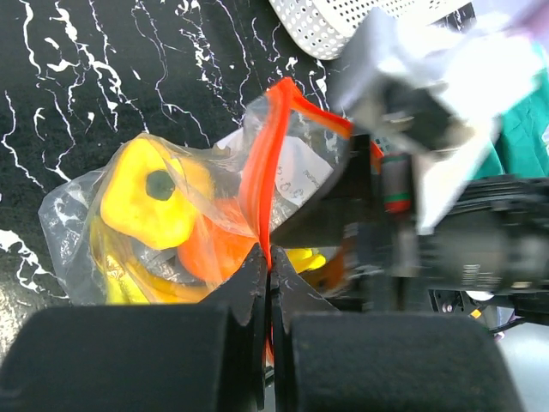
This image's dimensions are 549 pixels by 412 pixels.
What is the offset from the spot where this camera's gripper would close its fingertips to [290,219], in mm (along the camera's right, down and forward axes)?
(11, -13, 62)

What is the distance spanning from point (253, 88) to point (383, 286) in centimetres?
29.7

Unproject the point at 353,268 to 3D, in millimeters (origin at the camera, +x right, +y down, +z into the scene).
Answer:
(32, 25, 139)

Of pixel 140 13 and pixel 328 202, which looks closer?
pixel 328 202

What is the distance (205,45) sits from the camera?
352 millimetres

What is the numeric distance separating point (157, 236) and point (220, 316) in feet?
0.677

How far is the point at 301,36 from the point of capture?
38.4 cm

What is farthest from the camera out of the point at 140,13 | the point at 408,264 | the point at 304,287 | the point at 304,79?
the point at 304,79

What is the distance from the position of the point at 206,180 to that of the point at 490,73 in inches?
6.69

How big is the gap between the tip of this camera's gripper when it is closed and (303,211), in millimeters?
62

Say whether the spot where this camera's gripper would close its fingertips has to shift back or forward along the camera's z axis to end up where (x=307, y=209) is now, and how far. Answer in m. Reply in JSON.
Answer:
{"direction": "forward", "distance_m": 0.054}

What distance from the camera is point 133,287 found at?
240mm

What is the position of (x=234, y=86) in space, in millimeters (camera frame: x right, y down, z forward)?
(-45, -134, 363)

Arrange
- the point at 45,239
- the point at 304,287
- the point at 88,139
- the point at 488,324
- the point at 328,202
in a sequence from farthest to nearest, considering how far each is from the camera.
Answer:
1. the point at 488,324
2. the point at 88,139
3. the point at 45,239
4. the point at 328,202
5. the point at 304,287

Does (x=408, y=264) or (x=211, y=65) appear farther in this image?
(x=211, y=65)

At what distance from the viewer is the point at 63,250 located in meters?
0.269

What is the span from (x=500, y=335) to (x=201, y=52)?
60.3cm

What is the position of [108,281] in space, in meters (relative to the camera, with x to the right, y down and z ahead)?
(-0.125, 0.054, 0.248)

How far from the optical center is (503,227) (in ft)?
0.481

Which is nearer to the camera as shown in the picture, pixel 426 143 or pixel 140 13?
pixel 426 143

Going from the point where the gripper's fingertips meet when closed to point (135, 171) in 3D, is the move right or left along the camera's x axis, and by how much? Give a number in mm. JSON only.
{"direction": "left", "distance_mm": 91}

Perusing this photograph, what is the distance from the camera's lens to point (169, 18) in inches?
13.24

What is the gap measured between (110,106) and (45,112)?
1.98 inches

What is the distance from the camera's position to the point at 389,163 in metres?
0.154

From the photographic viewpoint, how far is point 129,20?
0.317 m

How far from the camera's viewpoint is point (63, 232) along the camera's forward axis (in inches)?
10.68

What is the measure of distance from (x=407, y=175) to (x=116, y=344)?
5.51 inches
